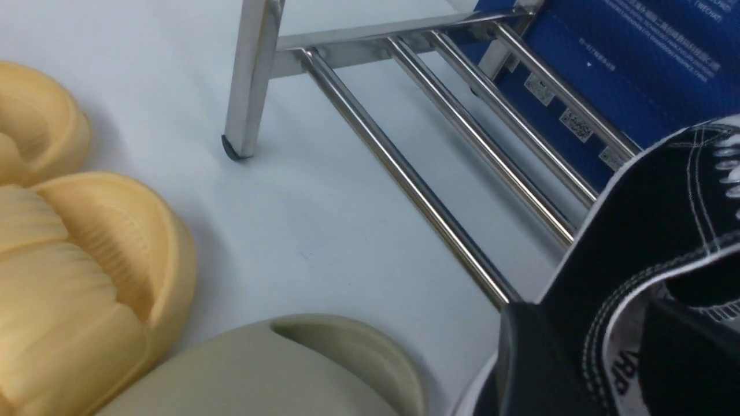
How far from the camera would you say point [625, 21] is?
I'd estimate 326 millimeters.
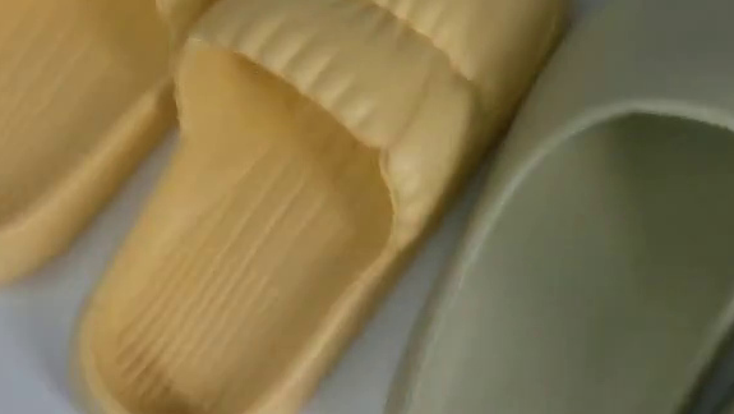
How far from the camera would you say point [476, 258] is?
I'd estimate 331 millimeters.
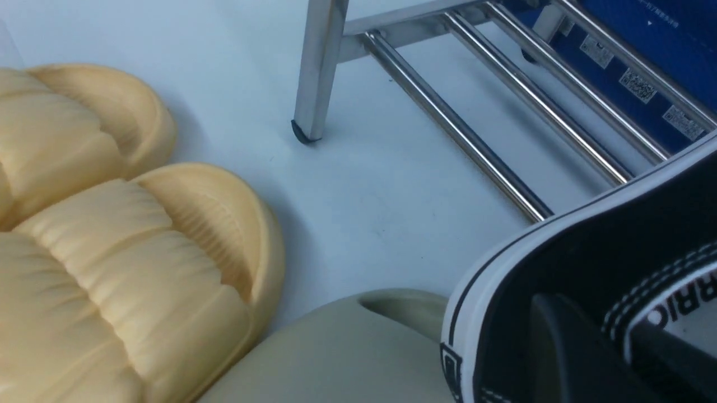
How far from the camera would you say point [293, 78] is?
I'd estimate 345 millimeters.
